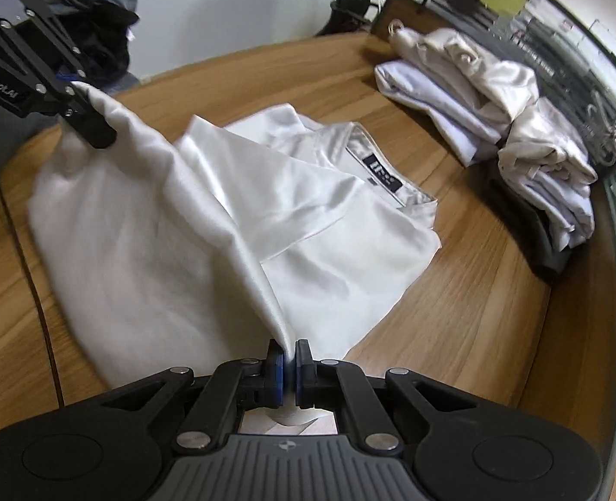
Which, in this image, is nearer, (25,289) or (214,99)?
(25,289)

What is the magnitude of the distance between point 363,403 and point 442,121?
0.46 metres

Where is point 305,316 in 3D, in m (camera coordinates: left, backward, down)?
(0.002, -0.181, 0.037)

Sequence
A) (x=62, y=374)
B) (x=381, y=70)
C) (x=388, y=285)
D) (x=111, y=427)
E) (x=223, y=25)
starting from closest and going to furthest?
(x=111, y=427)
(x=62, y=374)
(x=388, y=285)
(x=381, y=70)
(x=223, y=25)

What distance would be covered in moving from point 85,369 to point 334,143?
0.31 metres

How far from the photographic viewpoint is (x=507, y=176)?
36.3 centimetres

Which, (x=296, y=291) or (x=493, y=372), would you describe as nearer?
(x=296, y=291)

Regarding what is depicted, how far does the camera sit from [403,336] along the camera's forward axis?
24.6 centimetres

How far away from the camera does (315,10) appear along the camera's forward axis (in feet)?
5.11

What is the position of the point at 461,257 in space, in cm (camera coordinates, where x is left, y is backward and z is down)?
(-16.6, -32.0, 0.5)

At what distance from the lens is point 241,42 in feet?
4.73

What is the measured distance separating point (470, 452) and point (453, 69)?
527 mm

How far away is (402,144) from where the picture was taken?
0.40 meters

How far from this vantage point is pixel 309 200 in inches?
9.95

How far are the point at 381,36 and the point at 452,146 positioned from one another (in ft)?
1.20

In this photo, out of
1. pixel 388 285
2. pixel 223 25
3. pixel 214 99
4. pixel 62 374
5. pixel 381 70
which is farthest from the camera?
pixel 223 25

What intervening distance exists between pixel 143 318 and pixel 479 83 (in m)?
0.50

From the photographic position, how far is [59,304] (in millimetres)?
179

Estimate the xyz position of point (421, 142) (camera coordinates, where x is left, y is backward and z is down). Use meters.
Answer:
(-0.160, -0.419, -0.155)

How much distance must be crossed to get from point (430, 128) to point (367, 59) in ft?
0.60

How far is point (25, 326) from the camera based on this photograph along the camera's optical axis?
0.16 meters

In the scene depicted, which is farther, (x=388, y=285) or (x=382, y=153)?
(x=382, y=153)

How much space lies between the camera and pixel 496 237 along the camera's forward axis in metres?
0.36
